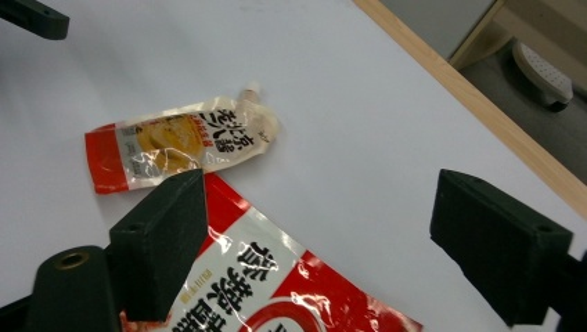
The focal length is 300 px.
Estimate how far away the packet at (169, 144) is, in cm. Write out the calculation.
Actual size ≈ 16.3 cm
Edge pixels: (90, 168), (275, 114)
Size in pixels = √((275 - 90)² + (168 - 114)²) = 193 px
Depth = focal length × actual size / size in pixels = 300 × 16.3 / 193 = 25.3 cm
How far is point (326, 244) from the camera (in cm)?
25.6
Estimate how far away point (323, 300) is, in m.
0.226
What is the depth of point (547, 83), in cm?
144.5
